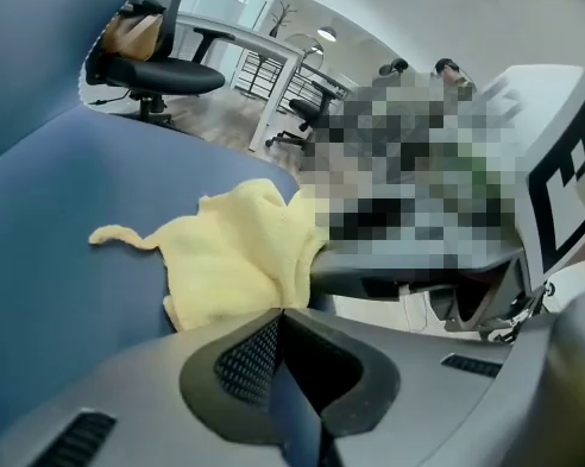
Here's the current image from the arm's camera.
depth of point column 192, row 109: 121.3 centimeters.
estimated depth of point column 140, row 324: 7.5 centimeters.
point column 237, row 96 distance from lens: 210.5 centimeters.
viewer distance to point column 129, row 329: 7.0 centimeters.
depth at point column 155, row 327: 8.0 centimeters.
